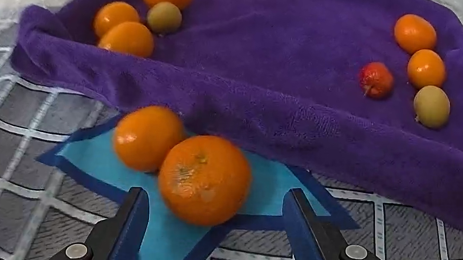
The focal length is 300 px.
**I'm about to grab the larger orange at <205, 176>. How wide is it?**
3.8 centimeters

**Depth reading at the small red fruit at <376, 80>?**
16.9 centimeters

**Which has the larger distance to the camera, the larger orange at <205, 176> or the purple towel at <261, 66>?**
The purple towel

